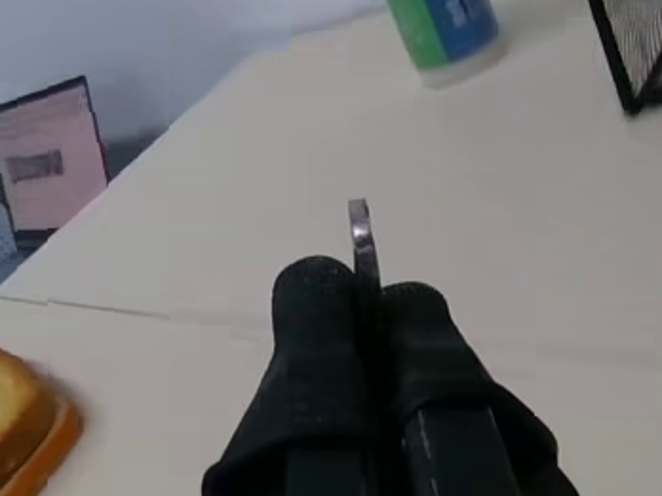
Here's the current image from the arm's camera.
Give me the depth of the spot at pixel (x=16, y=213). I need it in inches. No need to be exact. 46 in or so.
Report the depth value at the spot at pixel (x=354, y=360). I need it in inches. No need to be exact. 3 in from the camera.
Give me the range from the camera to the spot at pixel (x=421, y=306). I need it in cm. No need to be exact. Maybe 9 cm.
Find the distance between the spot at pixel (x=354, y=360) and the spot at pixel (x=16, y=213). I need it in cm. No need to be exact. Approximately 121 cm.
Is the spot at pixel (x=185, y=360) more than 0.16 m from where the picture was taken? yes
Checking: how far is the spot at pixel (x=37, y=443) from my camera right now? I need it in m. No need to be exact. I'd say 0.34 m.
